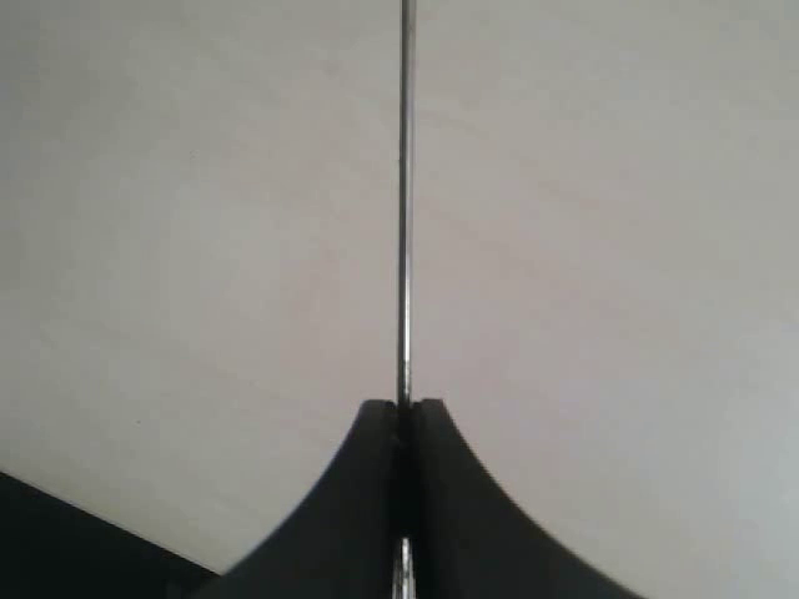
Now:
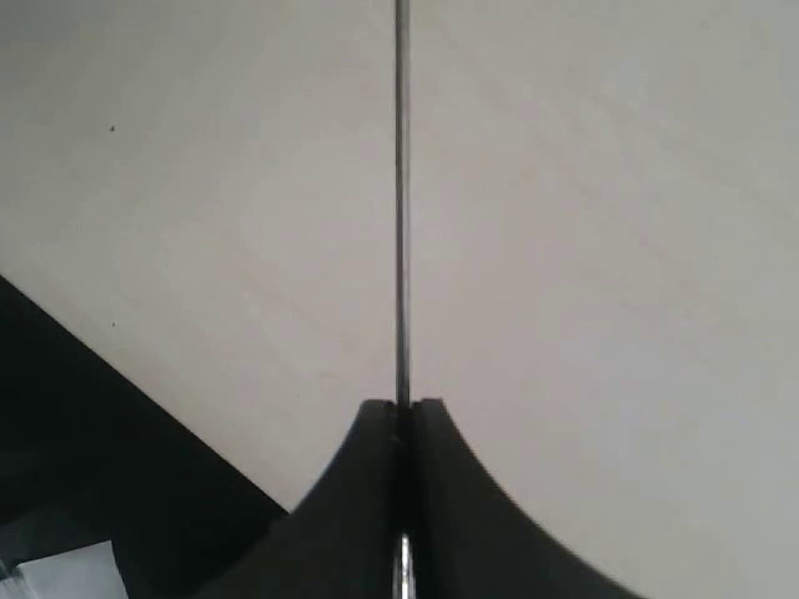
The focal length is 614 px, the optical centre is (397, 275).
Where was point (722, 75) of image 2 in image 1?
[456, 55]
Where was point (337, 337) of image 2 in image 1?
[169, 356]
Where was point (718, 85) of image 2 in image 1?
[455, 64]
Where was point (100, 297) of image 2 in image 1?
out of view
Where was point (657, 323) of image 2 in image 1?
[454, 277]
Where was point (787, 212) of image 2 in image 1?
[533, 161]
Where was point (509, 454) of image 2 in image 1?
hidden
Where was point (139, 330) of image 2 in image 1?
out of view
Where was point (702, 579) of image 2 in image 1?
[544, 499]
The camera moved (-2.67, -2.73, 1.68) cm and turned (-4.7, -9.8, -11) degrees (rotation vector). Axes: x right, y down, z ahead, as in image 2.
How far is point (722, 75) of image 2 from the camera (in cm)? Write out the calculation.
In image 1: (456, 55)
Lens distortion: small
With the camera's turn undone = (456, 55) rotated by (4.7, 9.8, 11) degrees = (618, 14)
Parallax in x = 618 - 722 = -104 px
Pixels from centre = 618 - 397 = 221 px
Depth = (focal length × move right - pixels from centre × move ahead) / parallax = (614 × (-2.67) - 221 × 1.68) / (-104) = (-1639.38 - 371.28) / (-104) = -2010.66 / (-104) = 19.3 cm
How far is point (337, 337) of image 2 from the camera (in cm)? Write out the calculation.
In image 1: (169, 356)
Lens distortion: small
With the camera's turn undone = (169, 356) rotated by (4.7, 9.8, 11) degrees = (277, 270)
Parallax in y = 270 - 337 = -67 px
Pixels from centre = 270 - 275 = -5 px
Depth = (focal length × move down - pixels from centre × move ahead) / parallax = (614 × (-2.73) - (-5) × 1.68) / (-67) = (-1676.22 - (-8.4)) / (-67) = -1667.82 / (-67) = 24.9 cm
